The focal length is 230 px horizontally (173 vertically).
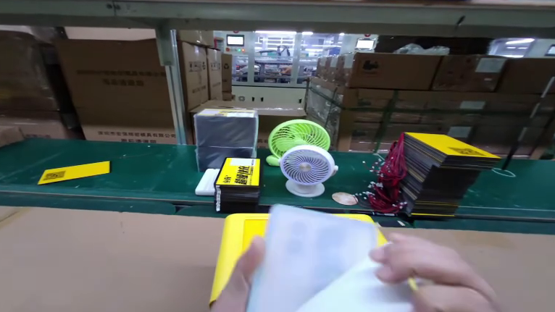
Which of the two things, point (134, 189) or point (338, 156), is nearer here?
point (134, 189)

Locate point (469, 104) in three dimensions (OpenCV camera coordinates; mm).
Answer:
(868, -316, 1059)

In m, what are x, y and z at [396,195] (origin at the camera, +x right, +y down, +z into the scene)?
(0.330, 0.140, 0.690)

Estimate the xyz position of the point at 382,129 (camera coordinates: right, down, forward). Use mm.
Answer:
(499, -175, 1106)

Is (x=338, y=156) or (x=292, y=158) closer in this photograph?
(x=292, y=158)

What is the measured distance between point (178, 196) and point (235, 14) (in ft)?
2.21

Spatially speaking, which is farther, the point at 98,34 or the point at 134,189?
the point at 98,34

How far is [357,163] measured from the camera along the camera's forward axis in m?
0.94

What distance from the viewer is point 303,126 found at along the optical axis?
80.0 centimetres

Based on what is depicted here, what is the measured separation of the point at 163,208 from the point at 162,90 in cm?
70.0

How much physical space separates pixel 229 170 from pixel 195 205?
0.17 metres

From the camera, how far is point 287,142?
83.3 centimetres

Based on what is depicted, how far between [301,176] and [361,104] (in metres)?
0.60

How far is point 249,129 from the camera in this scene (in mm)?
711

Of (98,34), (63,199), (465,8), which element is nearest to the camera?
(465,8)

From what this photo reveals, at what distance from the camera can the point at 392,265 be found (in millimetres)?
161

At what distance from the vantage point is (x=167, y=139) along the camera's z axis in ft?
3.69

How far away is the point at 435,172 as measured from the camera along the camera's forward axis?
1.842 ft

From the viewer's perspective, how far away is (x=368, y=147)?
3.787ft

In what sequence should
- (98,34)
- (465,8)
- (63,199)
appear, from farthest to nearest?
(98,34) → (63,199) → (465,8)

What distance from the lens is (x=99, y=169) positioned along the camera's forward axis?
0.80 meters

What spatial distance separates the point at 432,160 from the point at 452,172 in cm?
5.8

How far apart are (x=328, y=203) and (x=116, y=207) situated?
0.58 meters
